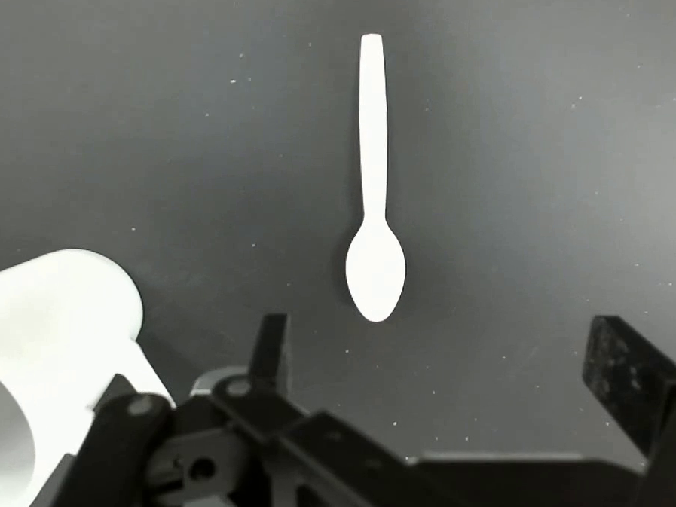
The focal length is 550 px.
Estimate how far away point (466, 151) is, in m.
0.289
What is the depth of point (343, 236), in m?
0.303
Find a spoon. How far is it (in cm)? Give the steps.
Pixel: (373, 177)
Opposite edges: (375, 34), (375, 322)
Apparent span = 322 - 34 = 288 px
Physical span ≈ 14.8 cm
Depth = focal length × physical span / apparent span = 550 × 14.8 / 288 = 28.3 cm
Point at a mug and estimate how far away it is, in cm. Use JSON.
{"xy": [42, 313], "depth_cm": 22.5}
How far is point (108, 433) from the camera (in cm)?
10.0
